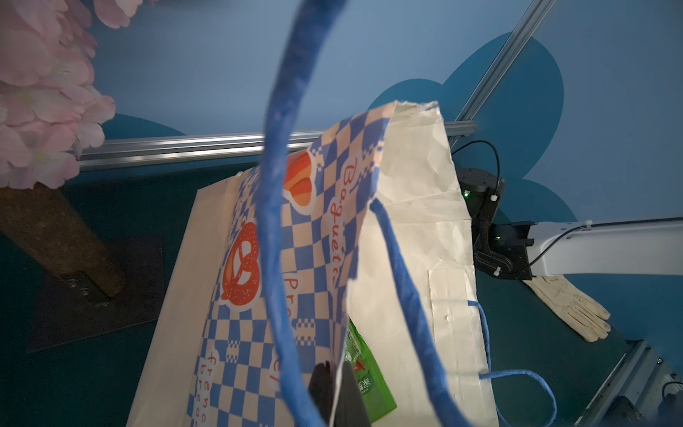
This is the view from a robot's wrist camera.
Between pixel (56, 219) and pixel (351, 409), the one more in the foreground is pixel (351, 409).
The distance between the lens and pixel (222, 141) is forty-six centimetres.
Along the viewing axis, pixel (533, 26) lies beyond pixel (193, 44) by twenty-one centimetres.
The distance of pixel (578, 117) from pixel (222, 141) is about seventy-nine centimetres.
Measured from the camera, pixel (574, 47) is fifty-three centimetres away.
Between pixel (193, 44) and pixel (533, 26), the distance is seventy-four centimetres.
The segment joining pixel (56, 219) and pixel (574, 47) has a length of ninety-two centimetres.
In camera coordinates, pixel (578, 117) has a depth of fifty-five centimetres.
